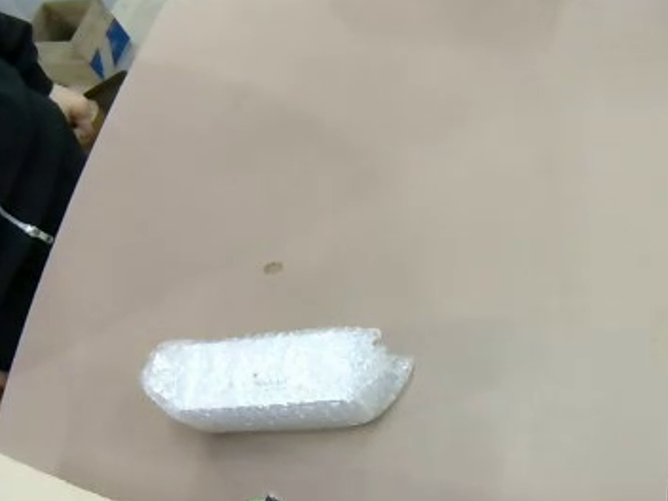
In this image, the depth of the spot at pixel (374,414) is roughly 18.8 inches.
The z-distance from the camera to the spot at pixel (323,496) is 19.2 inches.
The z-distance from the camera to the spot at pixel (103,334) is 23.3 inches.
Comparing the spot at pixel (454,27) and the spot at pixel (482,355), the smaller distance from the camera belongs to the spot at pixel (482,355).
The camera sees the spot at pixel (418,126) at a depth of 23.4 inches.
